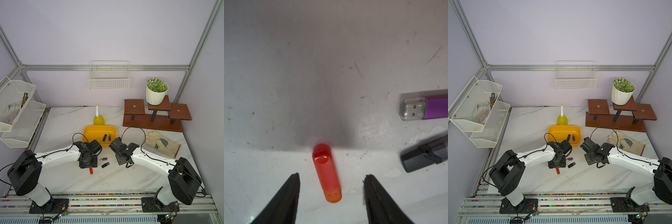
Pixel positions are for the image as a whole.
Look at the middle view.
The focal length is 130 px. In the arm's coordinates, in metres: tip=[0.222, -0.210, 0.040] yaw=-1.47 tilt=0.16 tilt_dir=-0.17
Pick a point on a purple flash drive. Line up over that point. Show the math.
Purple flash drive: at (438, 106)
Where the gripper would land: (333, 163)
Gap right in the picture ≈ 0.080 m
Gap up in the picture ≈ 0.050 m
Picture right, in the arm's axes = (cos(yaw), sin(yaw)) = (cos(-1.47), sin(-1.47)) = (0.101, -0.995)
Picture up, in the arm's axes = (-sin(yaw), cos(yaw)) = (0.995, 0.101)
Move = gap right × picture right + gap up × picture up = 0.080 × (0.101, -0.995) + 0.050 × (0.995, 0.101) = (0.058, -0.075) m
Goal = tip + move = (0.222, -0.210) + (0.058, -0.075) = (0.280, -0.285) m
Distance to move = √(0.058² + (-0.075)²) = 0.095 m
Lined up before the move (within 0.02 m)? 0.095 ≥ 0.02, so no
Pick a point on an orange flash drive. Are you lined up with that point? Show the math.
Orange flash drive: at (325, 173)
Where the gripper would land: (333, 163)
Gap right in the picture ≈ -0.007 m
Gap up in the picture ≈ -0.009 m
Picture right, in the arm's axes = (cos(yaw), sin(yaw)) = (cos(-1.47), sin(-1.47)) = (0.101, -0.995)
Picture up, in the arm's axes = (-sin(yaw), cos(yaw)) = (0.995, 0.101)
Move = gap right × picture right + gap up × picture up = -0.007 × (0.101, -0.995) + (-0.009) × (0.995, 0.101) = (-0.010, 0.006) m
Goal = tip + move = (0.222, -0.210) + (-0.010, 0.006) = (0.212, -0.204) m
Distance to move = √((-0.010)² + 0.006²) = 0.012 m
Lined up (within 0.02 m)? 0.012 < 0.02, so yes
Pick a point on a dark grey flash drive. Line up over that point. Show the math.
Dark grey flash drive: at (432, 153)
Where the gripper would land: (333, 163)
Gap right in the picture ≈ 0.086 m
Gap up in the picture ≈ 0.010 m
Picture right, in the arm's axes = (cos(yaw), sin(yaw)) = (cos(-1.47), sin(-1.47)) = (0.101, -0.995)
Picture up, in the arm's axes = (-sin(yaw), cos(yaw)) = (0.995, 0.101)
Move = gap right × picture right + gap up × picture up = 0.086 × (0.101, -0.995) + 0.010 × (0.995, 0.101) = (0.019, -0.085) m
Goal = tip + move = (0.222, -0.210) + (0.019, -0.085) = (0.241, -0.295) m
Distance to move = √(0.019² + (-0.085)²) = 0.087 m
Lined up before the move (within 0.02 m)? 0.087 ≥ 0.02, so no
